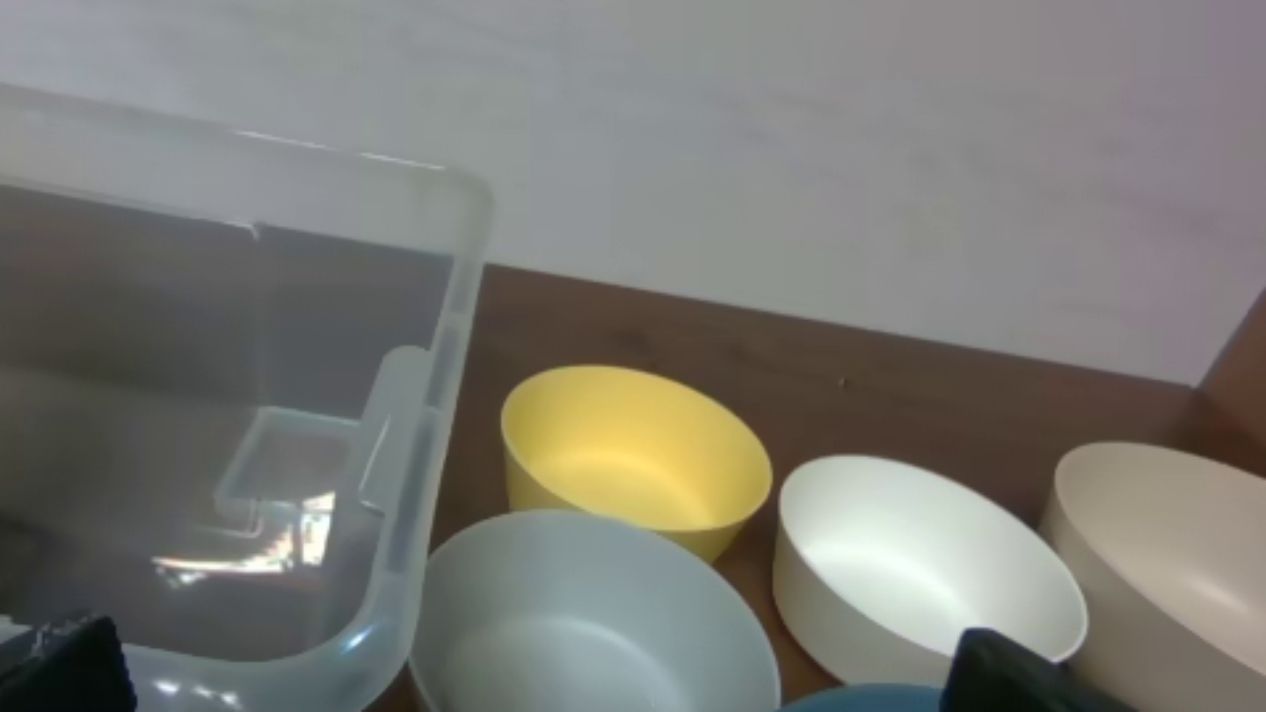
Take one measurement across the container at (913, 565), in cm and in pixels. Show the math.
Actual span: about 11.6 cm
Edges: (773, 566), (1069, 577)
Span in pixels = sqrt((1069 - 773)^2 + (577 - 566)^2) = 296 px
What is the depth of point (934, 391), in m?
0.55
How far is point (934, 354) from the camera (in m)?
0.60
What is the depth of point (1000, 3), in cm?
51.4
